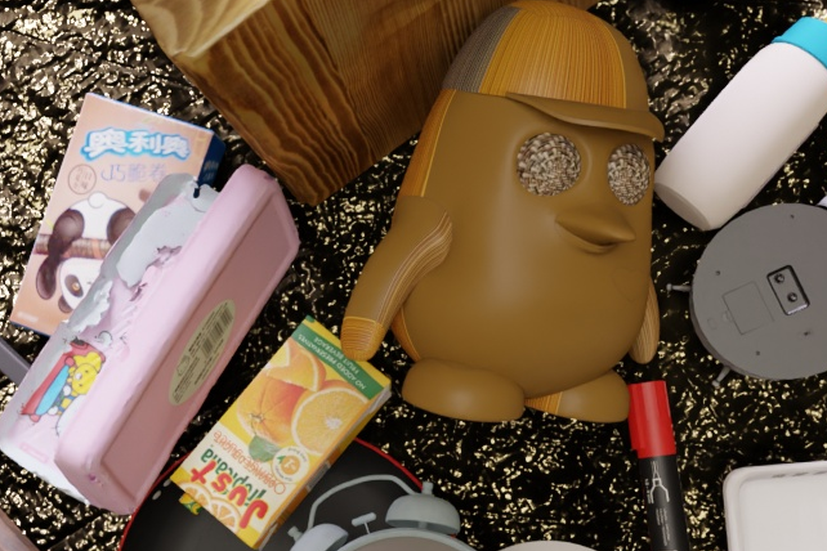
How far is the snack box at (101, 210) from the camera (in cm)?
73.2
